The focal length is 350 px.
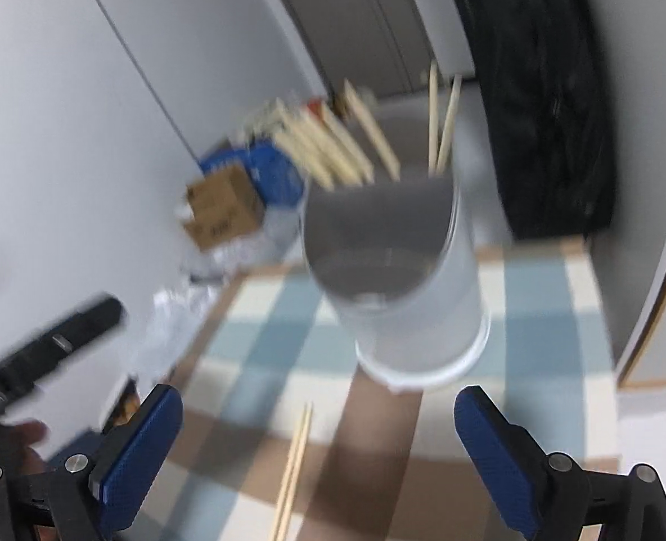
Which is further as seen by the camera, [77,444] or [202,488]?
[77,444]

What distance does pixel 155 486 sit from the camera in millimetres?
257

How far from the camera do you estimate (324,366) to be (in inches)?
12.11

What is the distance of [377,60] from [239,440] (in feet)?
8.249

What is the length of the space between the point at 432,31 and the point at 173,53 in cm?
162.6

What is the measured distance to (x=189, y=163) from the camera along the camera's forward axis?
131.4 cm

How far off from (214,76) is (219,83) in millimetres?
48

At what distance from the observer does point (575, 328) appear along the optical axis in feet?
0.748

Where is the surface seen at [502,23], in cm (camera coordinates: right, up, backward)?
(18.1, 26.4, -26.5)

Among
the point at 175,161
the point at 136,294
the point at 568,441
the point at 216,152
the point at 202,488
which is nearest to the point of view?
the point at 568,441

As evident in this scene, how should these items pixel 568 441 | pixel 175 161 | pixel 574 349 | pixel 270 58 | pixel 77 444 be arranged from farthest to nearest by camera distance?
1. pixel 270 58
2. pixel 175 161
3. pixel 77 444
4. pixel 574 349
5. pixel 568 441

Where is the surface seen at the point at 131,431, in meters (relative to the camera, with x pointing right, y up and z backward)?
(-0.052, -0.042, -0.072)

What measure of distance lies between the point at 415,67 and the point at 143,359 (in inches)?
92.91

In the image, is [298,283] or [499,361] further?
[298,283]

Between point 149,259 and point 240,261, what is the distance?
1.138 ft

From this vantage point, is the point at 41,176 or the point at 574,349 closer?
the point at 574,349

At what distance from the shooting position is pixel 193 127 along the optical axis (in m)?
1.334

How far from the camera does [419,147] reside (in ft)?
0.710

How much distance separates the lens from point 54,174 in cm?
79.2

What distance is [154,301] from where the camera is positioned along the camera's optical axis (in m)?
1.115

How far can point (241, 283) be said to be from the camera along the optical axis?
46.1cm

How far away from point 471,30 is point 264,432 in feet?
1.844

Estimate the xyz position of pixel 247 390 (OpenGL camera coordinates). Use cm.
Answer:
(-8.4, -11.8, -31.8)
